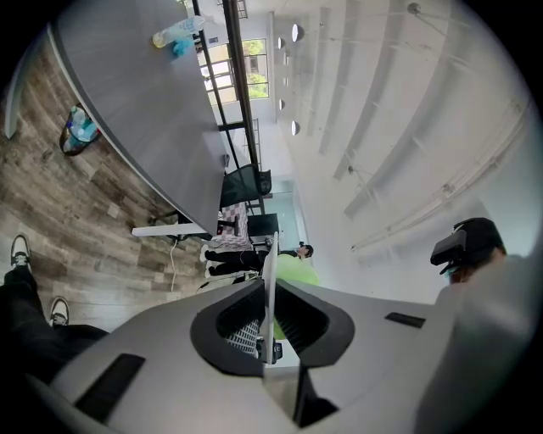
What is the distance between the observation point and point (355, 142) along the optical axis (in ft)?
10.167

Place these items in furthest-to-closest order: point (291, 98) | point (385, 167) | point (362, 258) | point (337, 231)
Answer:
point (291, 98)
point (337, 231)
point (362, 258)
point (385, 167)

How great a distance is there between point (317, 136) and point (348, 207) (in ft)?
10.825

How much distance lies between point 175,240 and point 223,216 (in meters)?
0.642

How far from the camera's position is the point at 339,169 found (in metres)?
3.970

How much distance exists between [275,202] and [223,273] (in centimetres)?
398.2

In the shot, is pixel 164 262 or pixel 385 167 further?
pixel 385 167

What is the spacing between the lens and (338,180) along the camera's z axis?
165.04 inches

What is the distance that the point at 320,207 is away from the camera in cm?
443.0

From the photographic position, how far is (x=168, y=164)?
0.360 metres

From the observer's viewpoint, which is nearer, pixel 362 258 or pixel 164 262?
pixel 164 262

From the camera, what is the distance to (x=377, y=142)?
2.300 metres

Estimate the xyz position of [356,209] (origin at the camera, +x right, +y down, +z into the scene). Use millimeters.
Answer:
(2582, -189, 3422)

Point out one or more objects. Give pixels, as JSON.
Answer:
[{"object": "high white ceiling", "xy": [389, 111]}]

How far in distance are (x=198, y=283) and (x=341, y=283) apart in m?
3.934

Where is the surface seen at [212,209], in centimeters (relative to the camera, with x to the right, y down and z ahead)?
(-34.6, -3.8, 73.0)

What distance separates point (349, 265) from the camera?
11.775ft

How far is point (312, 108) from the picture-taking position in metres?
4.326
